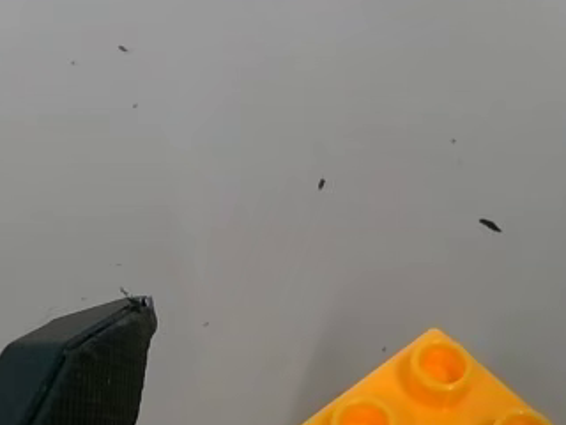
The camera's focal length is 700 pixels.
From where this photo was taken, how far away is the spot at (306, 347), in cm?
14.5
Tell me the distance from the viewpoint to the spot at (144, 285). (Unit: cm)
15.7
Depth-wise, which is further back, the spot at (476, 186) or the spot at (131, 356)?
spot at (476, 186)
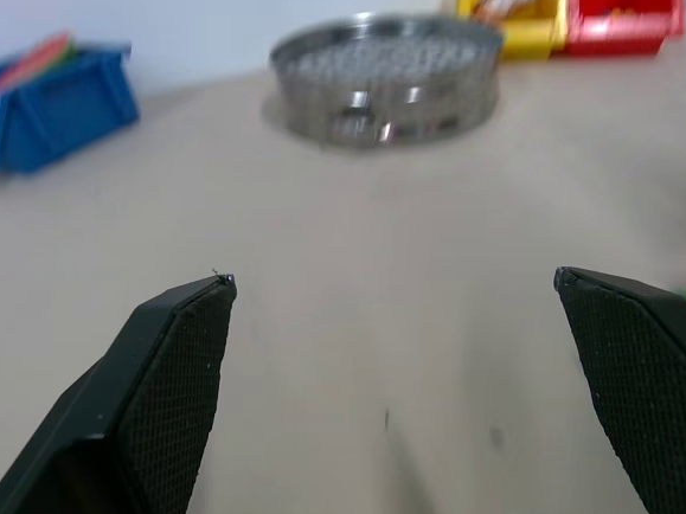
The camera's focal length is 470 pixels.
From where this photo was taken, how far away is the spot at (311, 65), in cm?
46.5
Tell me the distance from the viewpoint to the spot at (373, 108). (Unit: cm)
37.0
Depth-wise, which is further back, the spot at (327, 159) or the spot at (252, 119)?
spot at (252, 119)
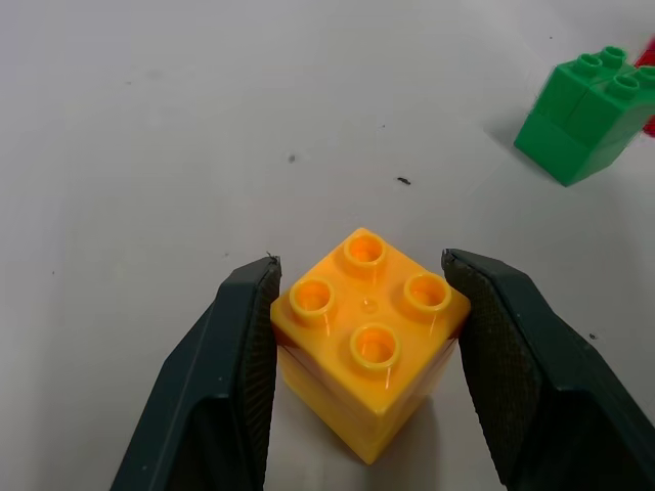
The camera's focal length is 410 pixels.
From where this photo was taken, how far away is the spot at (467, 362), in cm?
8.9
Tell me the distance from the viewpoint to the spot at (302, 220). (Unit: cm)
13.9
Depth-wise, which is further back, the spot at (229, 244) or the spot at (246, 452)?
spot at (229, 244)
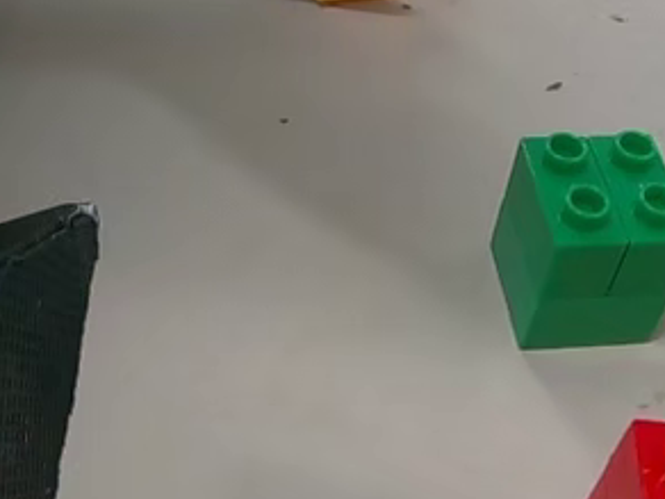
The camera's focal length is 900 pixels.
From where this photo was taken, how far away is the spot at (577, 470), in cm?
16.1
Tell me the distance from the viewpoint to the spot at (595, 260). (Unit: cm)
15.6
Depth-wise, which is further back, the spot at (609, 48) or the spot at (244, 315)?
spot at (609, 48)
